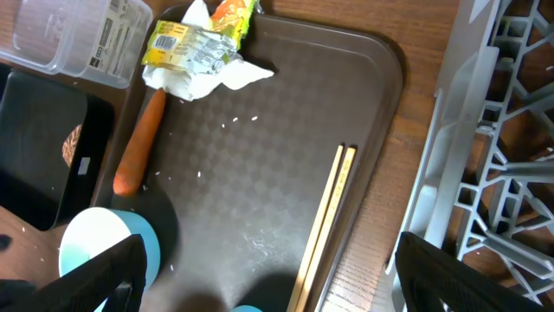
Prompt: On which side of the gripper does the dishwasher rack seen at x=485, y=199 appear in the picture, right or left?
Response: right

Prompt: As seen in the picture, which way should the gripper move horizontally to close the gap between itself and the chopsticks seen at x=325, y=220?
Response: right

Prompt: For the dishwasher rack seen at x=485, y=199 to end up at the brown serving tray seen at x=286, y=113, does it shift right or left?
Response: left

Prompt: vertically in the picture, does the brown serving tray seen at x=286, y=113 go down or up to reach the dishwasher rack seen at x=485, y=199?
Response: down

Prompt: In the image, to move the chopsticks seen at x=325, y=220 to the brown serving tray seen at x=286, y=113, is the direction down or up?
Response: up

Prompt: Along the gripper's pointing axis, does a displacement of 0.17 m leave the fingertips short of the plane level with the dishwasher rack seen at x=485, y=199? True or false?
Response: False

